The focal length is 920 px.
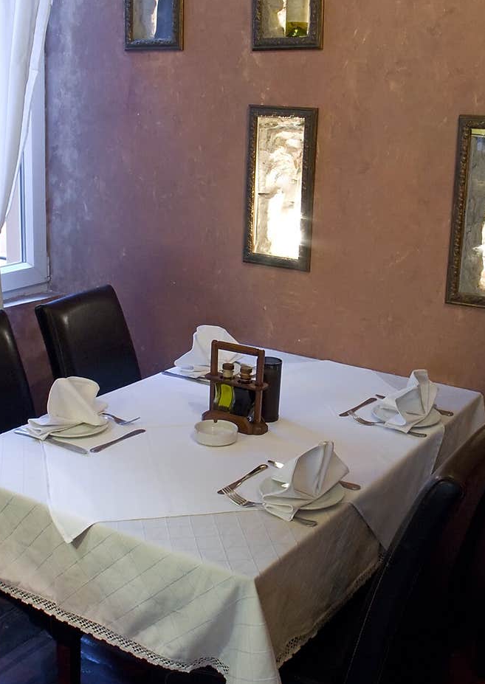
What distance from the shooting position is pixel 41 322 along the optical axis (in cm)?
257

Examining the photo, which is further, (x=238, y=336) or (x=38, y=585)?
(x=238, y=336)

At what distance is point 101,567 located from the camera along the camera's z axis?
5.52ft

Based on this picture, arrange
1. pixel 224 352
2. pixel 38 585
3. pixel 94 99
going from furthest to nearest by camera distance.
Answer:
pixel 94 99 → pixel 224 352 → pixel 38 585

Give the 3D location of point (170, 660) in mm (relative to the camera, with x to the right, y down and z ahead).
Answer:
(-128, 565, 1617)

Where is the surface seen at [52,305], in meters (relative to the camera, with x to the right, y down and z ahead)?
(-0.54, -0.10, 2.58)

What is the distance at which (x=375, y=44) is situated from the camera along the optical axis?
2533 millimetres

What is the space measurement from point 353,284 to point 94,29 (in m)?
1.24

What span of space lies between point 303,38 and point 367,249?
629mm

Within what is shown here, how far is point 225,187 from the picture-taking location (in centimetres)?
290

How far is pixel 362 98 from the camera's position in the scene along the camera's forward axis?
258 centimetres

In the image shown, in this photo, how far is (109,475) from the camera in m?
1.88

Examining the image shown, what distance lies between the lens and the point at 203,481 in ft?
6.14

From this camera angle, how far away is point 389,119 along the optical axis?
2.55 metres

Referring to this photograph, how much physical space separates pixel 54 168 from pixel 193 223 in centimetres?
62

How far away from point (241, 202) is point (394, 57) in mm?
650

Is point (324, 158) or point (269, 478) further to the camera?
point (324, 158)

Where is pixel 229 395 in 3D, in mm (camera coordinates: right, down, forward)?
(-31, 127, 2153)

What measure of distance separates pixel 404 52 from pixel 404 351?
831 mm

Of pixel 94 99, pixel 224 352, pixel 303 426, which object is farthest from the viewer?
pixel 94 99

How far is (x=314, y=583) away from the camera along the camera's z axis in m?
1.71

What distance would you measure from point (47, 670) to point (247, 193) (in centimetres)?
149

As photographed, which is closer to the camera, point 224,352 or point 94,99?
point 224,352
